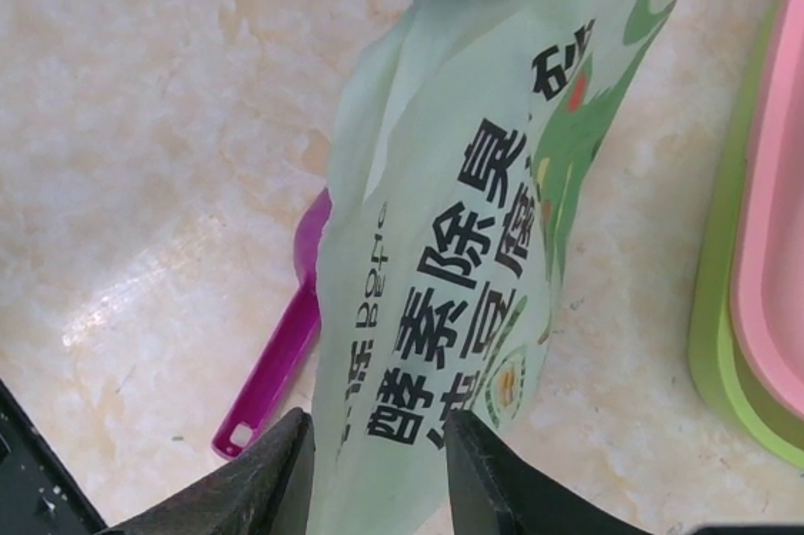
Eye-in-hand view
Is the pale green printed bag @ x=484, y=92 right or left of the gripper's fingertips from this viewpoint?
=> right
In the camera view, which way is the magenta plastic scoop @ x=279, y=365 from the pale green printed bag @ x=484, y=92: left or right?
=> left
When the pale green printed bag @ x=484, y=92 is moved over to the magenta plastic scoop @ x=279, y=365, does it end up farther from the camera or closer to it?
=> farther
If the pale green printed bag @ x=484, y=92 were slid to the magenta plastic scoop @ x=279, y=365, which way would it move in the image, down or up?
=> down
